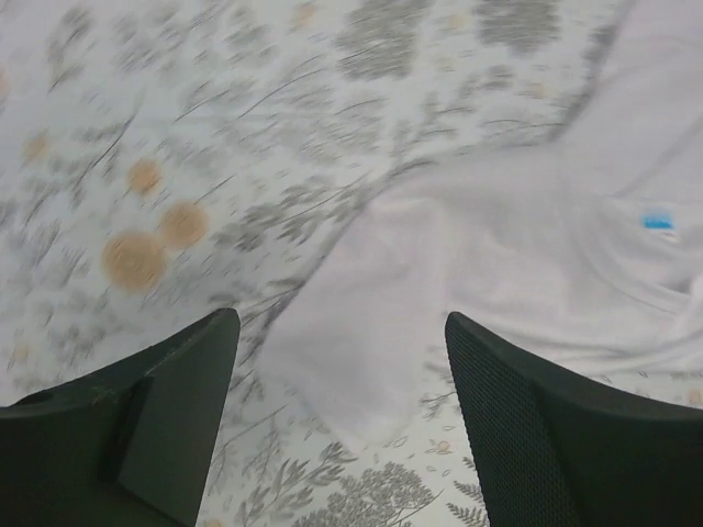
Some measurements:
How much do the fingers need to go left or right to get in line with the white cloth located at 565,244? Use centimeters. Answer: right: 15.8 cm
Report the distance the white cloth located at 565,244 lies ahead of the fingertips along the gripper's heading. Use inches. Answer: 4.9 in
